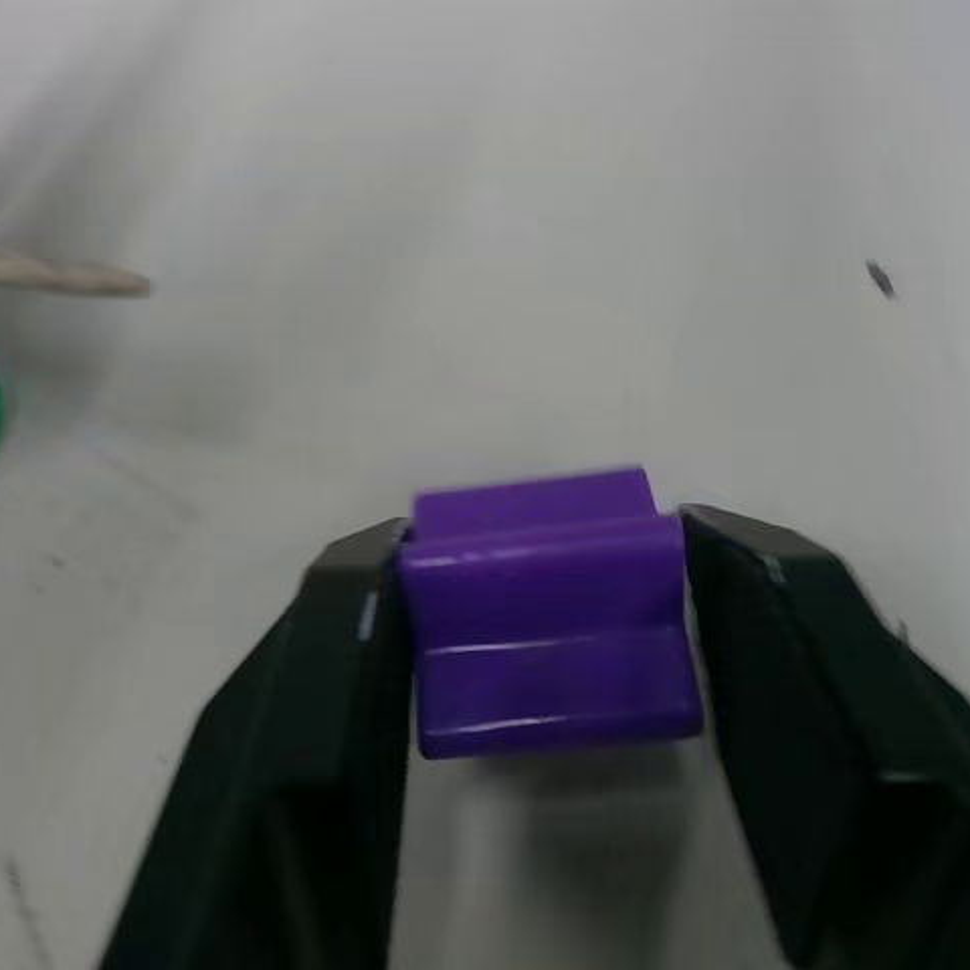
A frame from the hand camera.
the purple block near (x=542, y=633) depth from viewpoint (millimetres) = 86
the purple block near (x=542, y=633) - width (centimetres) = 3
